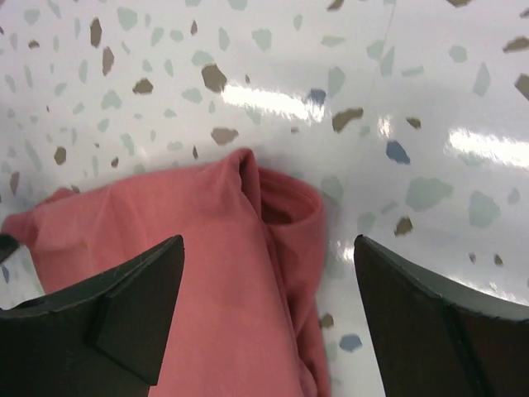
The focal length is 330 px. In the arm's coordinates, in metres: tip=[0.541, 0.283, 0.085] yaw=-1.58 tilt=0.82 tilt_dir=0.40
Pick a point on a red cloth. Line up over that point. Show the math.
Red cloth: at (245, 338)
Going straight down, the gripper lands at: (297, 225)
Offset right in the picture: about -0.035 m
Offset up in the picture: about -0.078 m
Picture right, in the arm's axes = (cos(yaw), sin(yaw)) = (cos(-1.58), sin(-1.58)) = (-0.009, -1.000)
Picture up, in the arm's axes = (-sin(yaw), cos(yaw)) = (1.000, -0.009)
Move = offset right * picture right + offset up * picture up = -0.035 * (-0.009, -1.000) + (-0.078) * (1.000, -0.009) = (-0.078, 0.036) m
New position = tip + move = (0.541, 0.283) + (-0.078, 0.036) = (0.463, 0.319) m
Distance to move = sqrt((-0.078)^2 + 0.036^2) = 0.086 m
Lined up before moving (within 0.02 m)? 0.086 >= 0.02, so no
